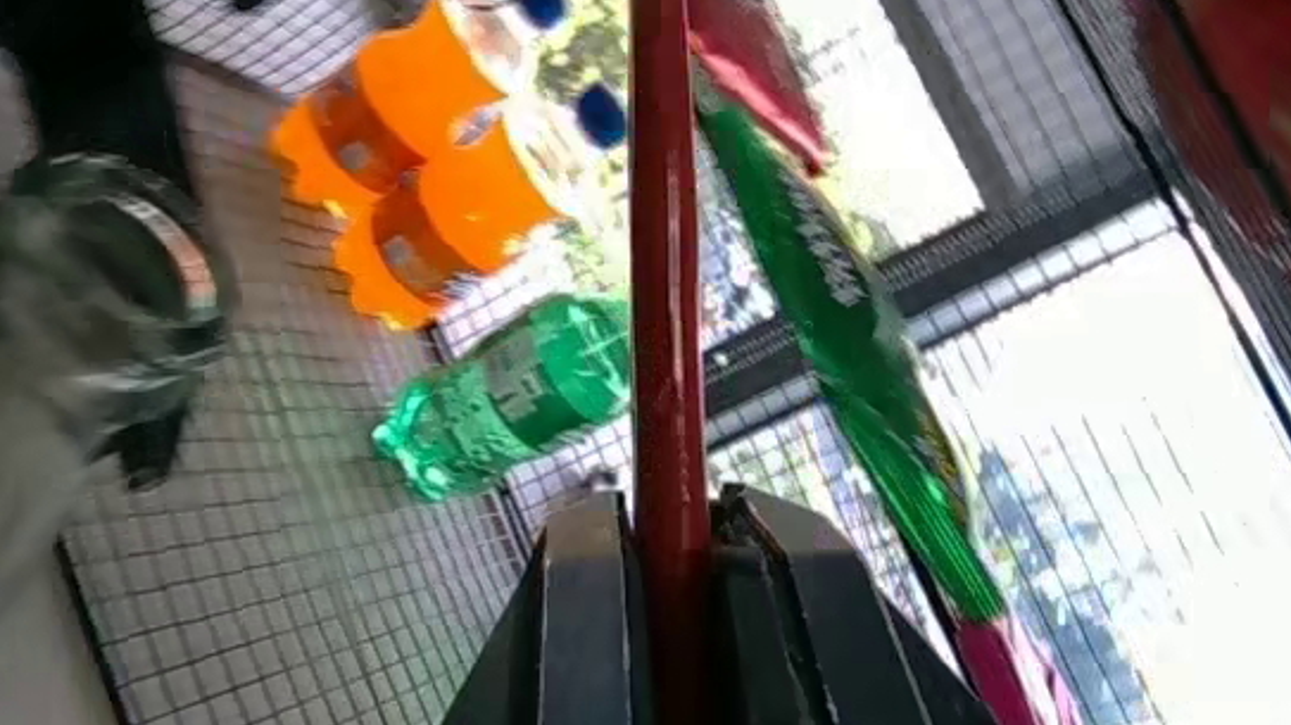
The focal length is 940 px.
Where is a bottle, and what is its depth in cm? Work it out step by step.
Position in the image: (550, 374)
Endpoints: (483, 343), (542, 452)
Apparent size = sqrt((542 - 483)**2 + (452 - 343)**2) = 124 px
Real size ~ 5.4 cm
Distance = focal length * real size / apparent size = 940 * 5.4 / 124 = 40.9 cm
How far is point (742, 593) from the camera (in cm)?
7.6
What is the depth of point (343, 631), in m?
0.356
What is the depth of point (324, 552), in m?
0.370
